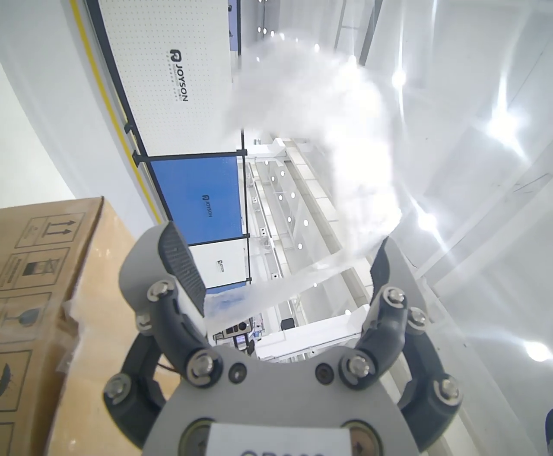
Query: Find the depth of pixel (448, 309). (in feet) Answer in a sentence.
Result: As far as I can tell, pixel (448, 309) is 15.0 feet from the camera.
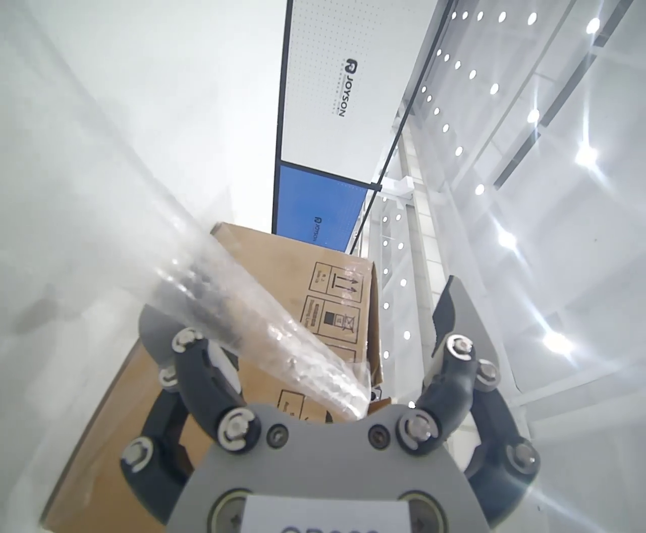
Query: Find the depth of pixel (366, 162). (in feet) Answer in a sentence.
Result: As far as I can tell, pixel (366, 162) is 7.5 feet from the camera.
